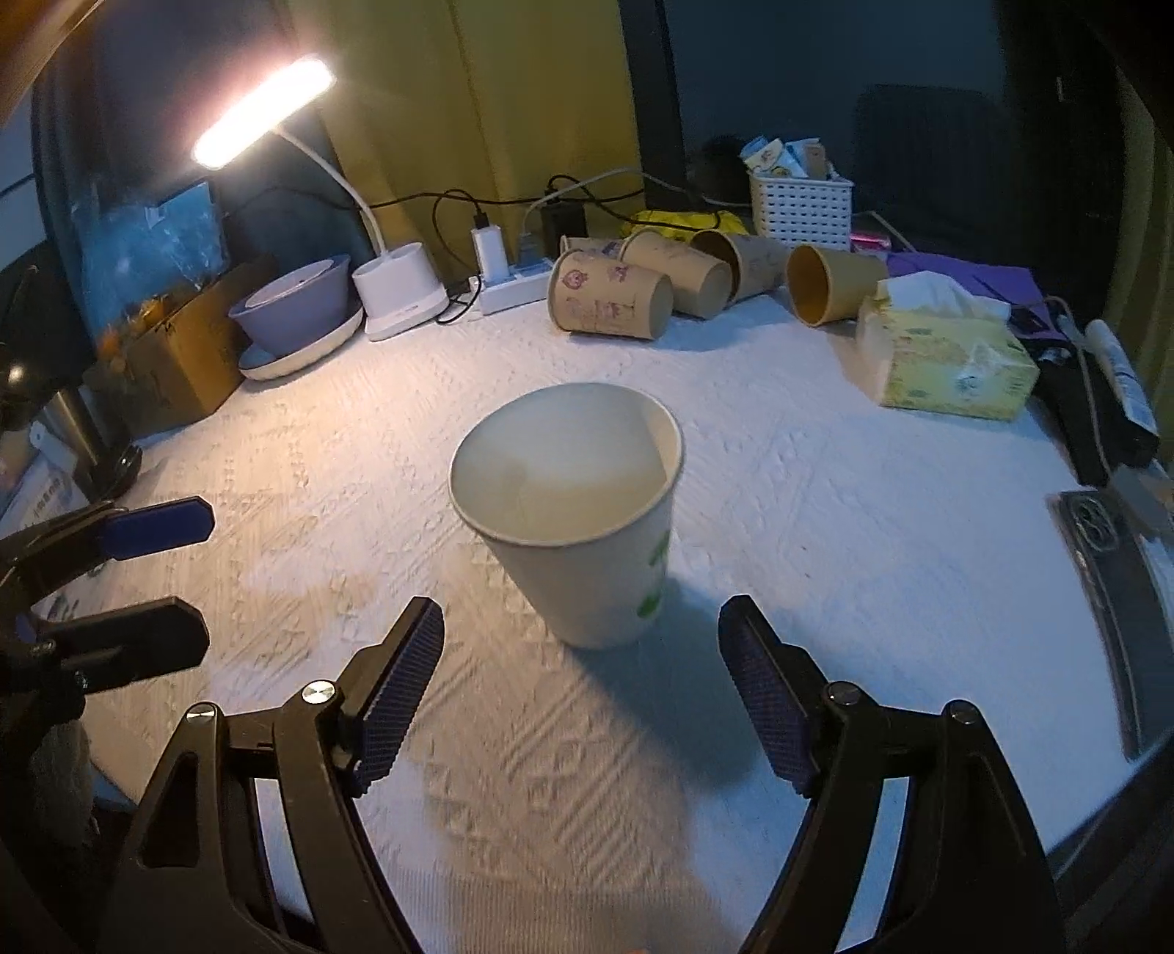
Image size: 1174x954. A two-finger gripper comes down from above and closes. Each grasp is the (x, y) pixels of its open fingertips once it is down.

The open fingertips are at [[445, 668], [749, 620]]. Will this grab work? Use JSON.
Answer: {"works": false, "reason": "slips"}

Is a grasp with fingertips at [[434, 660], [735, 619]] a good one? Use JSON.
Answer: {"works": false, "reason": "slips"}

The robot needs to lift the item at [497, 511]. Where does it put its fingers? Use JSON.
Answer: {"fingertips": [[451, 546], [707, 485]]}

